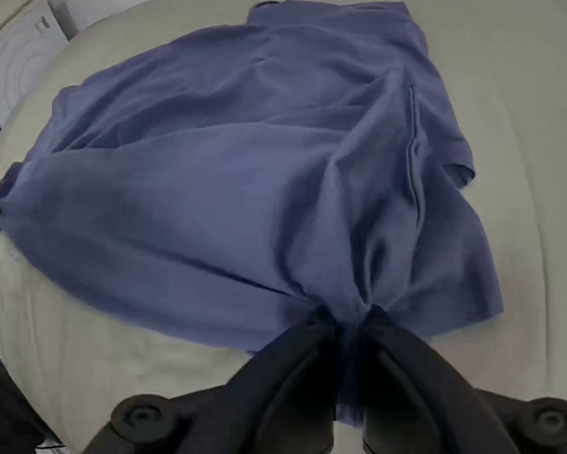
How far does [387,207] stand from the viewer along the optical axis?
135mm

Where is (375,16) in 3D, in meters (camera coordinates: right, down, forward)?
(0.076, -0.197, 0.199)

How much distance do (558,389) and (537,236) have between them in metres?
0.090

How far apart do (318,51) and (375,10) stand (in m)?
0.082

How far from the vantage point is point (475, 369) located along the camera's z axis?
0.335ft

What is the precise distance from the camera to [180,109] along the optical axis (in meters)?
0.220

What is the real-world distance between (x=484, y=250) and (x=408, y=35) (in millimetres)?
193

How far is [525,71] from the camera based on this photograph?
0.496ft

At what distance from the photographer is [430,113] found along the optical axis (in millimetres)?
147

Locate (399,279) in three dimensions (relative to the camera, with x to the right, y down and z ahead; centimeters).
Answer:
(5.4, 2.6, 12.2)

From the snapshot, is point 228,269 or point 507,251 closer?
point 507,251

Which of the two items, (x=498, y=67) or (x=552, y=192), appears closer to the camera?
(x=552, y=192)

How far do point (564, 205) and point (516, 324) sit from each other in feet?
0.277

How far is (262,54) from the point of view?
21.8cm

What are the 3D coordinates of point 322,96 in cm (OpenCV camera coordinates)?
(2.5, -9.3, 18.2)

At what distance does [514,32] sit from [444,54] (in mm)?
119

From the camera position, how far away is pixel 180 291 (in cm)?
17.3

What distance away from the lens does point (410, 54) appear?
0.178m

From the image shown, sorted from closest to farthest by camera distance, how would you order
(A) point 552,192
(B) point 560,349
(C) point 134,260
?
(B) point 560,349 → (A) point 552,192 → (C) point 134,260

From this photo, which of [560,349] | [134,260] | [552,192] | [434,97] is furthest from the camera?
[134,260]

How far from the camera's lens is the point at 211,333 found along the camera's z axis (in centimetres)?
16.3

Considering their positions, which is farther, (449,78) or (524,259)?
(449,78)

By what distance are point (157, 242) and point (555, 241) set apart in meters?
0.254
